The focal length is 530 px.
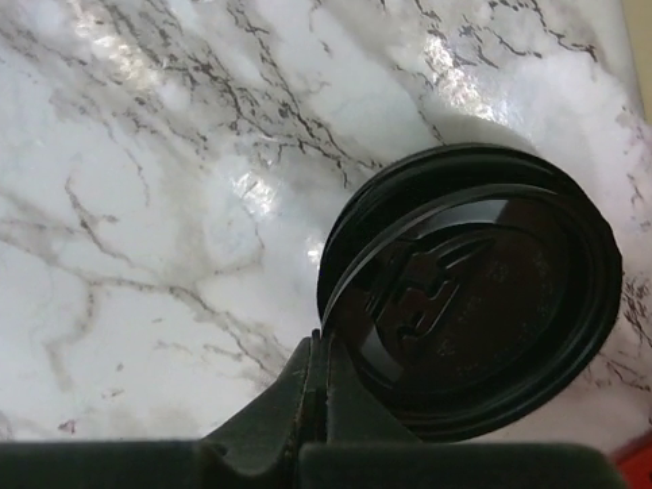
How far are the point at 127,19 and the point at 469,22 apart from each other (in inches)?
3.96

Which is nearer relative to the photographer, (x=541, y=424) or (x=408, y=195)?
(x=408, y=195)

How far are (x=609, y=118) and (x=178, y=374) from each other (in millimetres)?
183

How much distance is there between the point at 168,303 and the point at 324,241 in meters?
0.065

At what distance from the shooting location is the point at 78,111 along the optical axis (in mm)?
173

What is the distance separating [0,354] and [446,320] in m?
0.176

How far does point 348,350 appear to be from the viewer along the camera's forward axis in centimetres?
16.0

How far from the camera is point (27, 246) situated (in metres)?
0.193

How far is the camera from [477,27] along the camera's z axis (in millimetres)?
158

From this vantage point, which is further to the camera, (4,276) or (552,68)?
(4,276)

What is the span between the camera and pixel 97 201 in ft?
0.607

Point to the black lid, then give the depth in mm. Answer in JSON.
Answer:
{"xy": [471, 310], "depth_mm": 162}

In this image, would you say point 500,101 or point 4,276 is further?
point 4,276

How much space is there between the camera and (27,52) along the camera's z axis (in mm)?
166

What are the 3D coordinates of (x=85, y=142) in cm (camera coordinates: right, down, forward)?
(-7.8, -3.3, 17.7)

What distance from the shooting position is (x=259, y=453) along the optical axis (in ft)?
0.228

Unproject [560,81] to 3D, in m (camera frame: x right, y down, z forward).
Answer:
(0.073, -0.050, 0.164)

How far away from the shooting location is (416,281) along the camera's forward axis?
0.156 m
